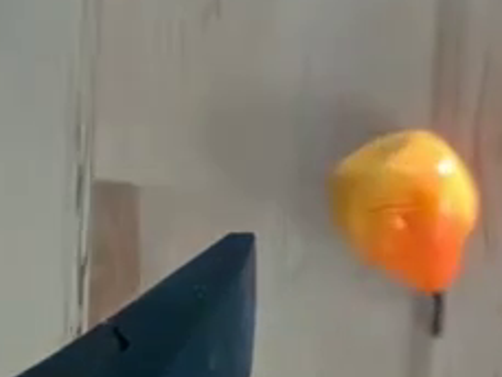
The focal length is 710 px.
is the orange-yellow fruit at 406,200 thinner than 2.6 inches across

Yes

